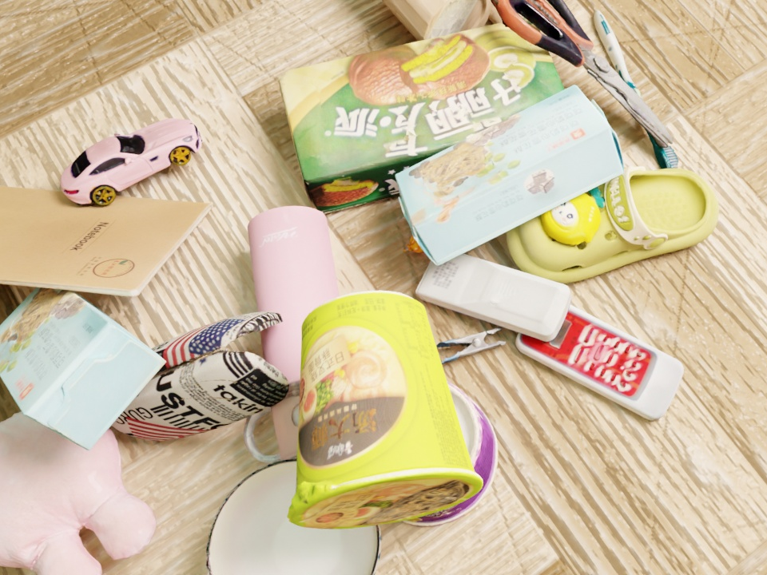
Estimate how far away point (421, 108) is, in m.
0.620
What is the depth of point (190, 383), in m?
0.509
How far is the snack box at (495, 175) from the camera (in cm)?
59.3
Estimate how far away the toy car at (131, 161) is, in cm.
63.6
